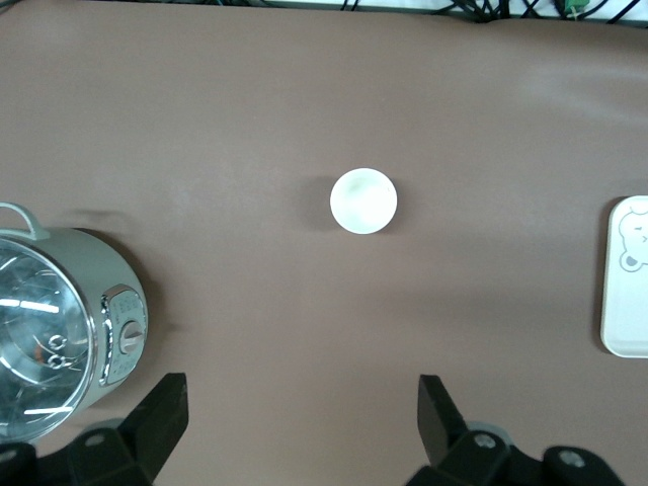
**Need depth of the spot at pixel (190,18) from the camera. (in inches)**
21.0 inches.

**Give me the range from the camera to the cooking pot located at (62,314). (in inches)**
19.7 inches.

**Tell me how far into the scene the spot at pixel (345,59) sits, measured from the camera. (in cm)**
53.1 centimetres.

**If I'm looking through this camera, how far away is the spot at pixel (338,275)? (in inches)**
21.7 inches.

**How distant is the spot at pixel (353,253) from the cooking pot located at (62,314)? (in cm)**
38.9 centimetres.

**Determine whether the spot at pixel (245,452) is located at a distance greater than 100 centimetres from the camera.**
No.

